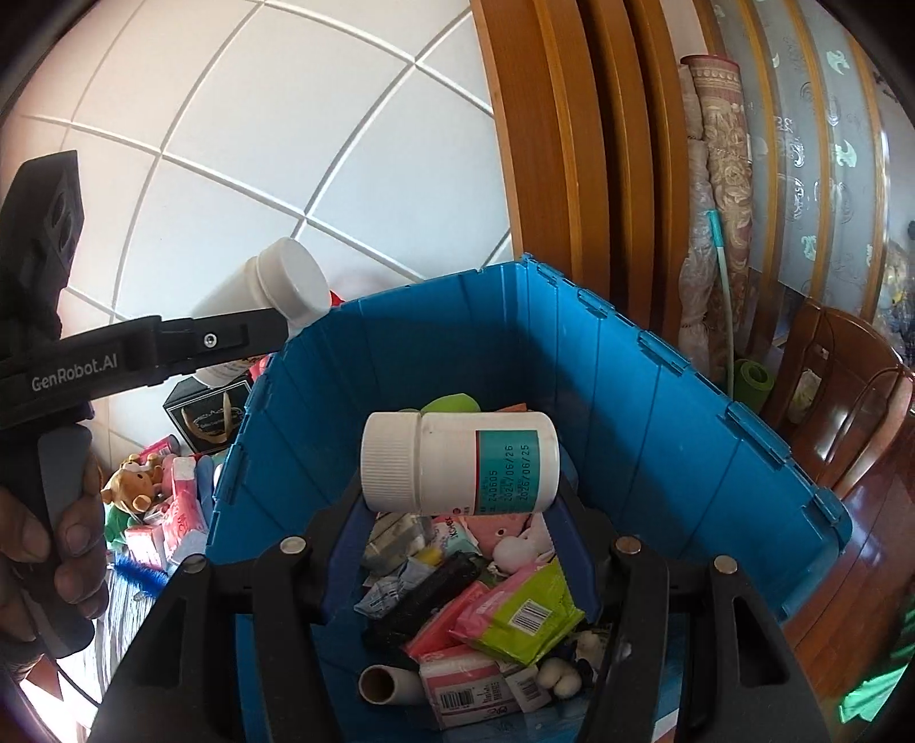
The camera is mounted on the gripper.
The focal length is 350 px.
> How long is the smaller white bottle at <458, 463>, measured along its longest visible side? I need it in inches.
That's around 2.3 in.
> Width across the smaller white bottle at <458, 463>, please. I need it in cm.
About 3.1 cm across.
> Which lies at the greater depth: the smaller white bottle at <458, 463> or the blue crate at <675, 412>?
I think the blue crate.
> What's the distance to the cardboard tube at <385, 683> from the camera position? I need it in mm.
About 266 mm from the camera.
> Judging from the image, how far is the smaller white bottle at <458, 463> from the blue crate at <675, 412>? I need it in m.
Just about 0.251 m.
